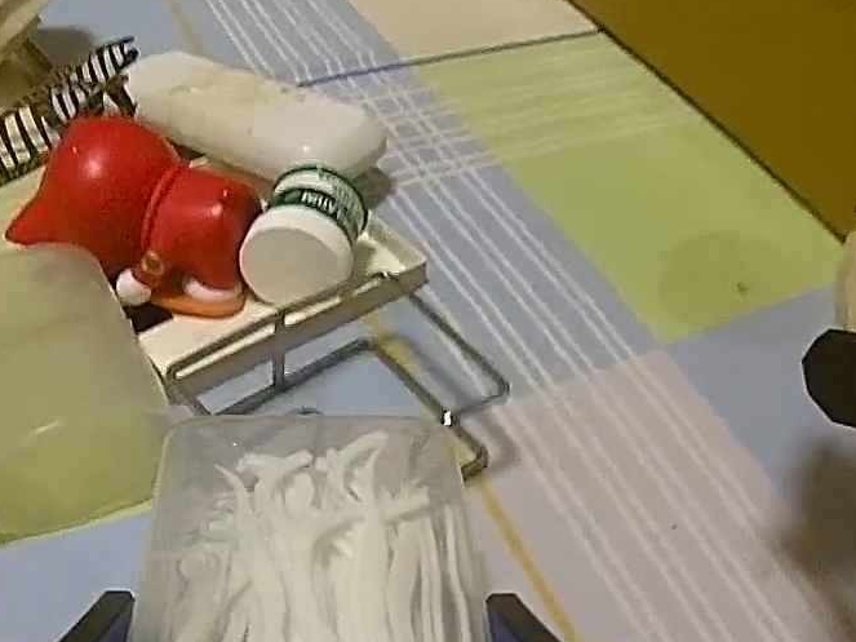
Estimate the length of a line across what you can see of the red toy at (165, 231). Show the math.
Real size ≈ 6.6 cm
Opposite edges: (45, 165), (240, 272)
Apparent size = √((240 − 45)² + (272 − 165)²) = 222 px
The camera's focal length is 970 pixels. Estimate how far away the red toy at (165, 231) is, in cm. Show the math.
Depth = focal length × real size ÷ apparent size = 970 × 6.6 ÷ 222 = 28.8 cm
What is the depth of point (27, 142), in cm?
33.1
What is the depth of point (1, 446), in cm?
22.2
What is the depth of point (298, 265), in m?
0.269
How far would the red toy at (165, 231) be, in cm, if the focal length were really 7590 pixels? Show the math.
Depth = focal length × real size ÷ apparent size = 7590 × 6.6 ÷ 222 = 225.6 cm
